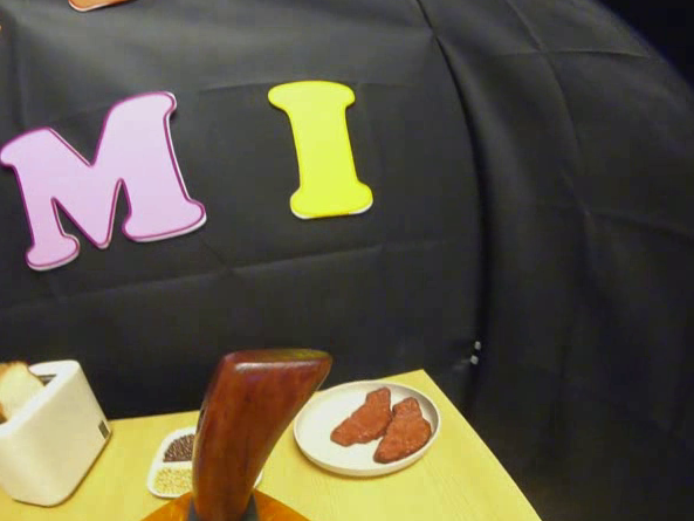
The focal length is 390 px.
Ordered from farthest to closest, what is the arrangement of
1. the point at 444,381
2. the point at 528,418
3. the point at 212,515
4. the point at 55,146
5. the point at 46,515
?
1. the point at 444,381
2. the point at 528,418
3. the point at 55,146
4. the point at 46,515
5. the point at 212,515

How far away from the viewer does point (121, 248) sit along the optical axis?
57.3 cm

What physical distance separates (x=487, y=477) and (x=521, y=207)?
1.902ft

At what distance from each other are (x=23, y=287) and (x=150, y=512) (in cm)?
53.5

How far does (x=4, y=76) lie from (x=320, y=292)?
0.831 m

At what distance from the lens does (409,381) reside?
585mm

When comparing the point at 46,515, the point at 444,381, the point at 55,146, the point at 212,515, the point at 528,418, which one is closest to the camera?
the point at 212,515

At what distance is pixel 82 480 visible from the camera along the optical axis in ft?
1.091

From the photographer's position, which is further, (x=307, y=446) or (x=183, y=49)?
(x=183, y=49)

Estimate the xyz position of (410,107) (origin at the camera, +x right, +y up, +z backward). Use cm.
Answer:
(15.8, 36.3, -72.6)

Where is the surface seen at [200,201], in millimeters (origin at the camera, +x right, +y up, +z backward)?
(-245, 122, -611)

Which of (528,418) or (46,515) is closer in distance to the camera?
(46,515)

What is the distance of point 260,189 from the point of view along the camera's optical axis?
64.4cm

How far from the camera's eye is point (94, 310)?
1.852ft

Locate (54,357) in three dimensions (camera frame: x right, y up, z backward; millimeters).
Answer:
(-562, -202, -540)

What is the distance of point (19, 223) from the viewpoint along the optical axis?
49.5 cm

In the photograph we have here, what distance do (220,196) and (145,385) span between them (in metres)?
0.442

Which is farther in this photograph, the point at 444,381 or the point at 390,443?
the point at 444,381

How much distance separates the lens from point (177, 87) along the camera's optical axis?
572 millimetres

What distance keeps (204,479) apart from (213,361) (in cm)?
62.1

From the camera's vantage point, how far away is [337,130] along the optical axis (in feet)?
2.234

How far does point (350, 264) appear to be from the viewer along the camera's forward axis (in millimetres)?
714

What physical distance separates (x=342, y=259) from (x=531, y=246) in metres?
0.406
